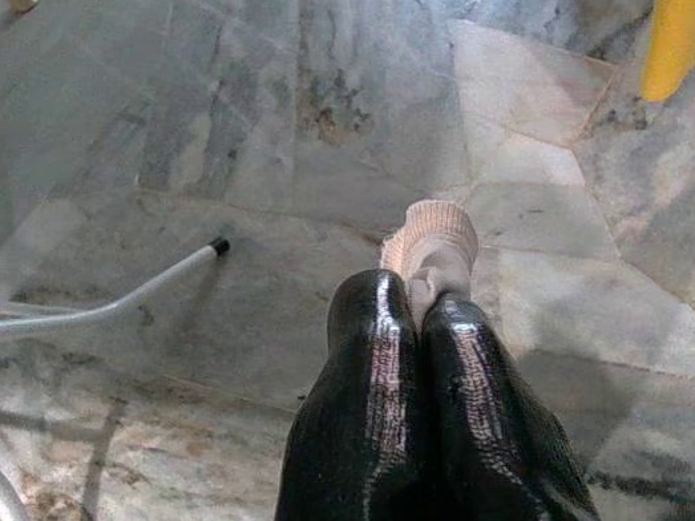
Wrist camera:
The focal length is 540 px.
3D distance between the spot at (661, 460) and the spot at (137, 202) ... 93.8 cm
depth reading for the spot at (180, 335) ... 87.2 cm
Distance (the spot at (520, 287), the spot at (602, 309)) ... 11.8 cm
